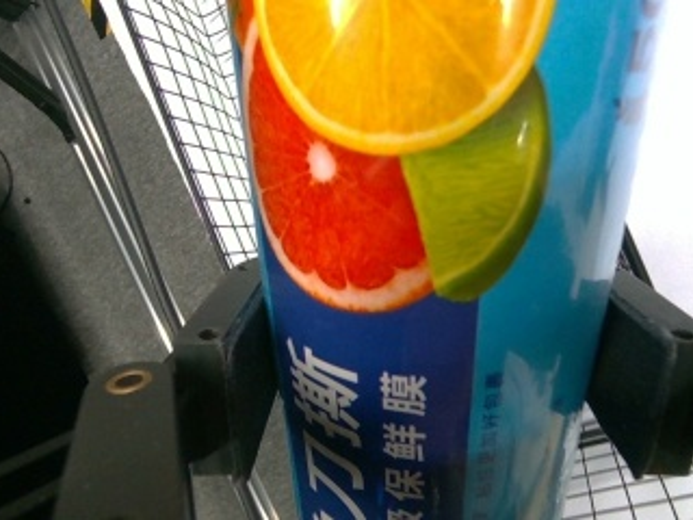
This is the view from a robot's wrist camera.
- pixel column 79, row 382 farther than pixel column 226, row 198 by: 3.5 feet.
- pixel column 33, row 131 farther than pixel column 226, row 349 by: 3.9 feet.
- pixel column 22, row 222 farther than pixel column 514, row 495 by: 4.1 feet.
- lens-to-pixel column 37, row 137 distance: 4.2 feet.
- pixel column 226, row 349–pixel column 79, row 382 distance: 4.7 feet.
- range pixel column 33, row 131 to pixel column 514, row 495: 5.0 feet.
